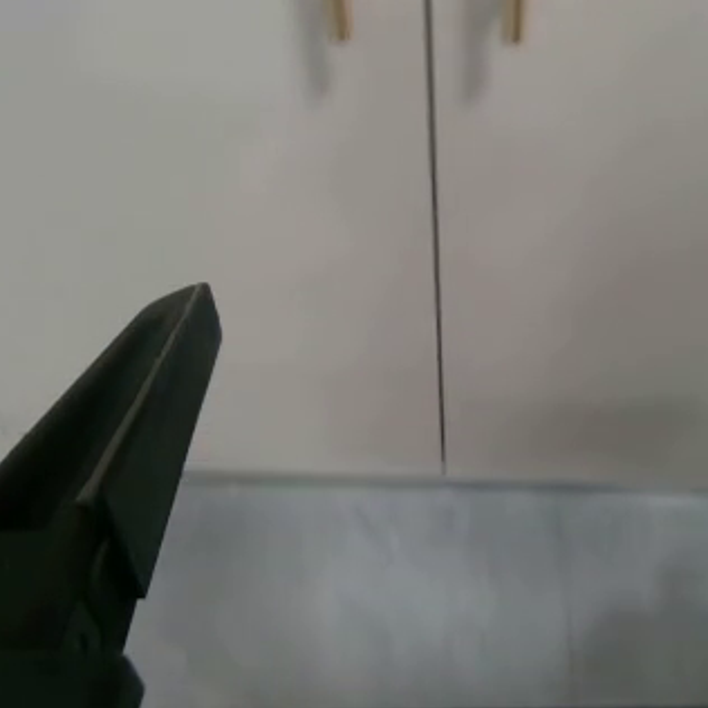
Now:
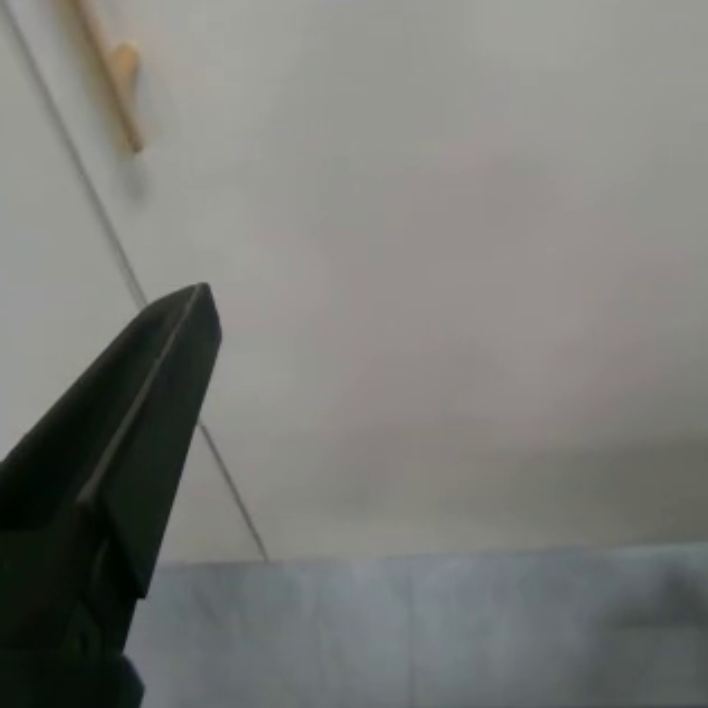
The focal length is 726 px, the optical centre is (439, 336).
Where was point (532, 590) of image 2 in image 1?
[670, 531]
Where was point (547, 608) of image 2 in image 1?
[686, 547]
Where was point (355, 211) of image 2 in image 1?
[662, 125]
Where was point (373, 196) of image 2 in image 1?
[683, 111]
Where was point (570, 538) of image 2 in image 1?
out of view
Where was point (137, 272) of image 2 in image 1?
[452, 174]
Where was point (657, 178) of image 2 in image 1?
out of view
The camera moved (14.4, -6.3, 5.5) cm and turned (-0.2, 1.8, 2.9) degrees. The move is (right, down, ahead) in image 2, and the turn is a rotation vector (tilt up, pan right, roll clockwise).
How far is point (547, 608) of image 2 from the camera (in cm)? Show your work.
Same point in image 1: (686, 547)
Lens distortion: small
With the camera's turn undone = (686, 547) rotated by (0.2, -1.8, -2.9) degrees = (671, 530)
Shift in x = 671 - 547 = 124 px
Pixels from centre = 671 - 439 = 232 px
Depth = (focal length * move right - pixels from centre * move ahead) / shift = (726 * 14.4 - 232 * 5.5) / 124 = (10454.4 - 1276) / 124 = 9178.4 / 124 = 74.0 cm
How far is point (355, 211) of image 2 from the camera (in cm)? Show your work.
Same point in image 1: (662, 125)
Lens distortion: small
With the camera's turn undone = (662, 125) rotated by (0.2, -1.8, -2.9) degrees = (627, 114)
Shift in x = 627 - 355 = 272 px
Pixels from centre = 627 - 439 = 188 px
Depth = (focal length * move right - pixels from centre * move ahead) / shift = (726 * 14.4 - 188 * 5.5) / 272 = (10454.4 - 1034) / 272 = 9420.4 / 272 = 34.6 cm
